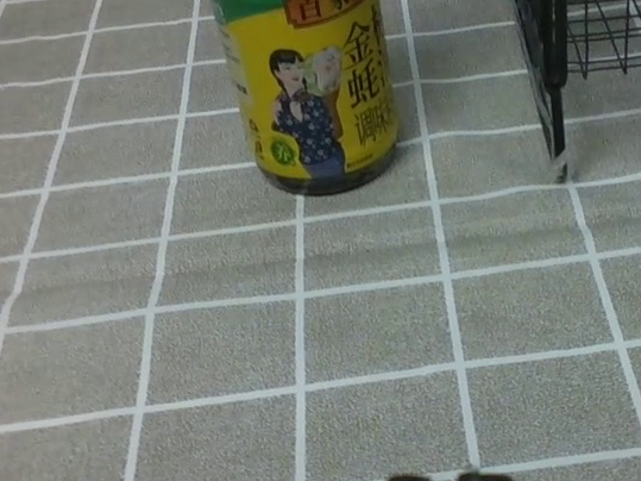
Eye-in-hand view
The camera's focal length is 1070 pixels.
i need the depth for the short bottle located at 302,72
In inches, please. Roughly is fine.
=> Looks like 14 in.
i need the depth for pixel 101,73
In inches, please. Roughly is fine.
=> Looks like 19 in.
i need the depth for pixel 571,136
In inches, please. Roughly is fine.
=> Looks like 15 in.
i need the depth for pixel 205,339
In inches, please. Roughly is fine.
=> Looks like 13 in.
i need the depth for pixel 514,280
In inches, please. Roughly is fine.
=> Looks like 13 in.
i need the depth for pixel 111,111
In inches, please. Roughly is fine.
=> Looks like 18 in.
